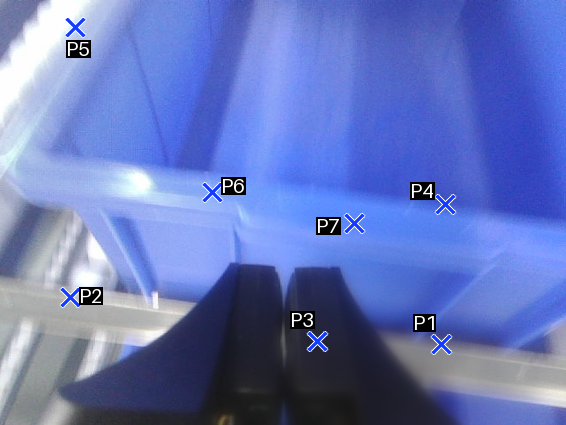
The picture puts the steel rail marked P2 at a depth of 344 millimeters.
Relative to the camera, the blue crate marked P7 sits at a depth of 207 millimeters.
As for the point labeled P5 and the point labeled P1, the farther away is the point labeled P1.
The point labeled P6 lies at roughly 210 millimeters from the camera.
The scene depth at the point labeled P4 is 426 millimeters.
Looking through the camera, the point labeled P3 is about 88 millimeters away.
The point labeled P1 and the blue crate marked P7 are 190 millimeters apart.
